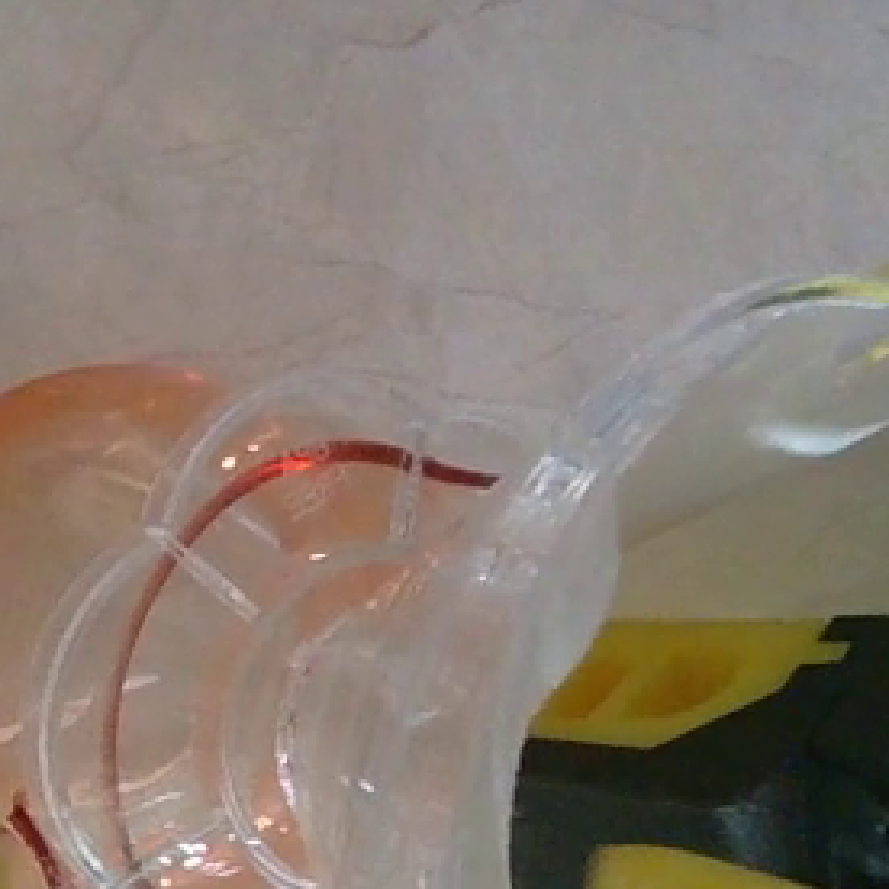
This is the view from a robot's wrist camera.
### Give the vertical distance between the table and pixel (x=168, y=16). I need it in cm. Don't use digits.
zero centimetres

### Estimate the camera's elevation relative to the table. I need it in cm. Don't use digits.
twenty-three centimetres

